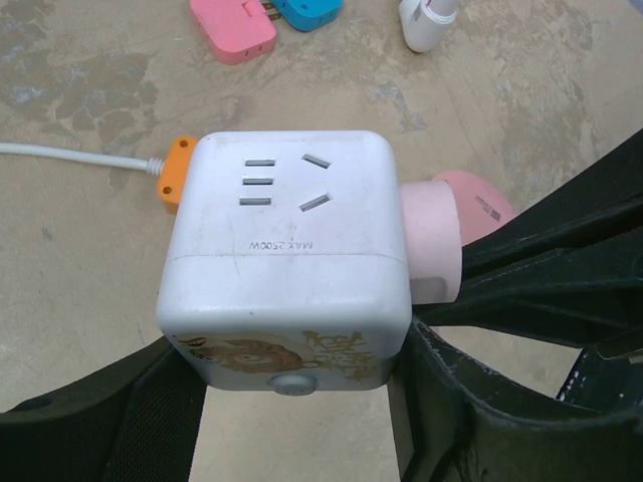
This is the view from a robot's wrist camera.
**Question:** From where this photo was taken, how far away is point (396, 72)? Tell me briefly.
**Answer:** The distance between the lens and point (396, 72) is 399 mm.

**Question:** depth from camera for point (214, 405)
Tell me briefly.
**Answer:** The camera's distance to point (214, 405) comes out to 290 mm.

**Question:** Distance from camera to point (589, 64): does it exceed 200 mm? Reply YES or NO.
**Answer:** YES.

**Question:** I need to know which is nearer the camera, point (185, 220) or point (581, 227). Answer in a sentence.
**Answer:** Of point (185, 220) and point (581, 227), the camera is closer to point (185, 220).

**Question:** Based on this photo, what's the distance between point (396, 72) and point (46, 130)? Answer in a sentence.
**Answer:** Measured in 3D, the distance from point (396, 72) to point (46, 130) is 291 mm.

**Question:** Between point (481, 419) and point (46, 130), which is at greater depth? Answer in a sentence.
**Answer:** Between point (481, 419) and point (46, 130), the object deeper in the scene is point (46, 130).

**Question:** What is the distance between point (481, 419) and point (214, 405), measured point to point? Answer in a sentence.
**Answer:** Measured in 3D, the distance from point (481, 419) to point (214, 405) is 254 mm.

